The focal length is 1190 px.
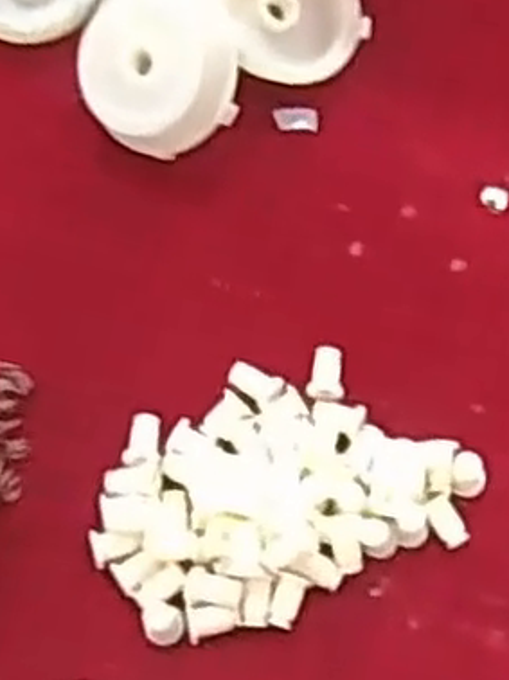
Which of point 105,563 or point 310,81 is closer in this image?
point 105,563

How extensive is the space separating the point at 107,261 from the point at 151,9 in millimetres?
87

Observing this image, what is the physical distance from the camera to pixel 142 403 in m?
0.386

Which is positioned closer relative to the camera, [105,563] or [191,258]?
[105,563]

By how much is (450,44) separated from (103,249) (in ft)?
0.484

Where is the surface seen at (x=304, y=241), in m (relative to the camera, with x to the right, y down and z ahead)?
(0.018, -0.034, 0.410)

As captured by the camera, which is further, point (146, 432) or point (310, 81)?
point (310, 81)

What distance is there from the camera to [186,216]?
422mm

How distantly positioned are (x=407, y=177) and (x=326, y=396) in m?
0.089

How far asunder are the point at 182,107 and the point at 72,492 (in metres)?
0.131

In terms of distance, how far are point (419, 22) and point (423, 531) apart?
7.55 inches

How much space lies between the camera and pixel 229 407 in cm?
38.3

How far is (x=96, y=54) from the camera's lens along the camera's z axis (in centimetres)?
41.2

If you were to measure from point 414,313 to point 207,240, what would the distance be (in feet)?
0.252

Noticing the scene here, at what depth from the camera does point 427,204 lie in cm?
41.3

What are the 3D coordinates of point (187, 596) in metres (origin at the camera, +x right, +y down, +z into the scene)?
(-0.019, 0.076, 0.360)

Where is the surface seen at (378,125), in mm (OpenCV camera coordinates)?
(45, -77, 425)

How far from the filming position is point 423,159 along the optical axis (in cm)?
42.0

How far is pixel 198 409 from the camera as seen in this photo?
15.11 inches

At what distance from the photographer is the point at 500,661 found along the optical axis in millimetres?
350

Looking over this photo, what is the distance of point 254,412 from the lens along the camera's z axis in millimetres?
381
